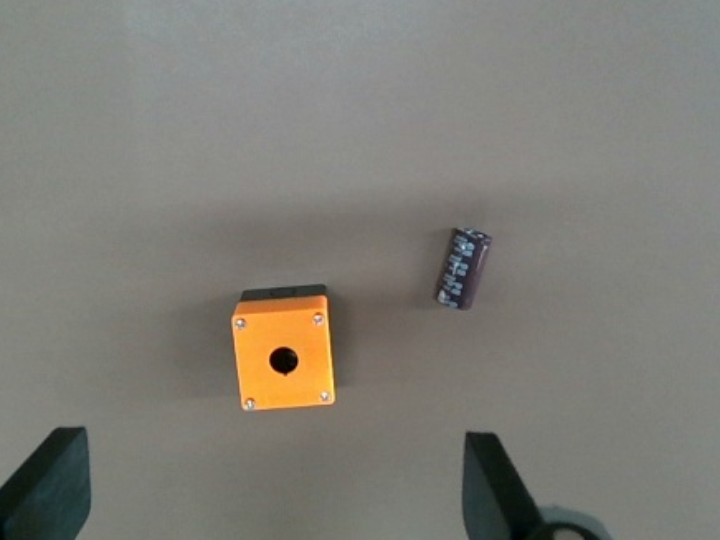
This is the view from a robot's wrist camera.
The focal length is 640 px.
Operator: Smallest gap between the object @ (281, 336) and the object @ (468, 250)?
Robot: 9 cm
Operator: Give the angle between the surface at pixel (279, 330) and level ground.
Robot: 3 degrees
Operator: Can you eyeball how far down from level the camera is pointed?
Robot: 73 degrees
